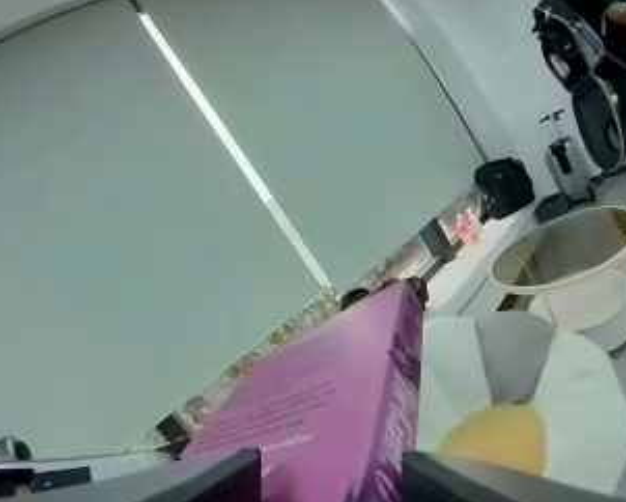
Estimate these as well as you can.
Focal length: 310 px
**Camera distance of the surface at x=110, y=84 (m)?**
About 1.132 meters.

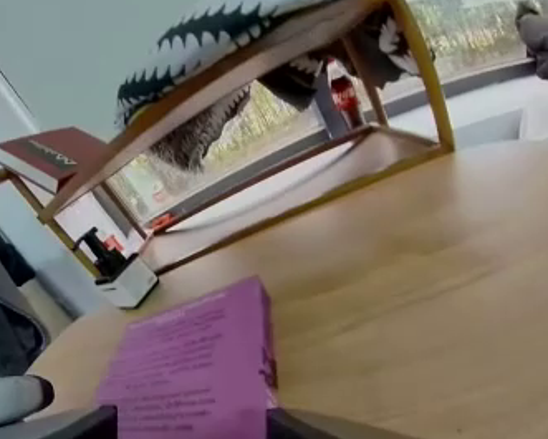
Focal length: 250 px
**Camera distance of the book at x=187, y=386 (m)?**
About 0.129 meters.

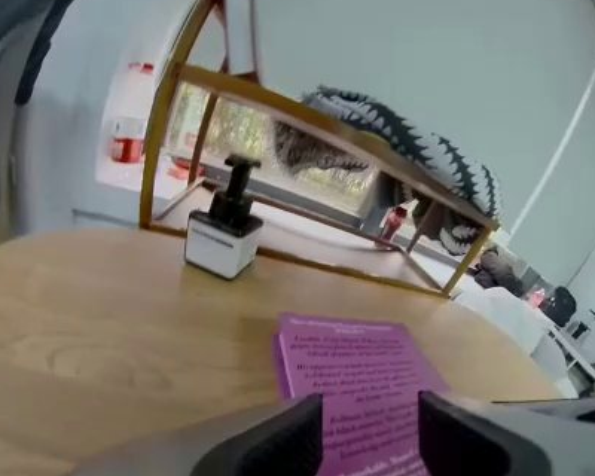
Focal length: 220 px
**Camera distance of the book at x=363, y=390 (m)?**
About 0.140 meters.

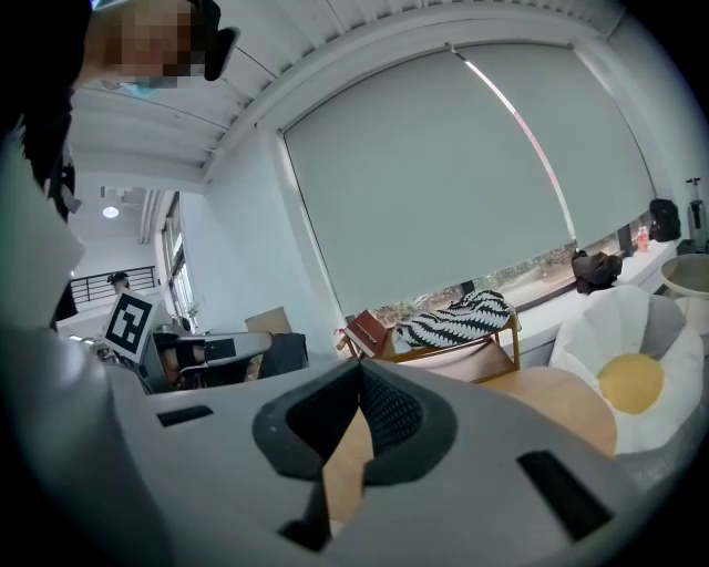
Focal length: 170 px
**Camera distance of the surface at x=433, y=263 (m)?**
About 0.982 meters.

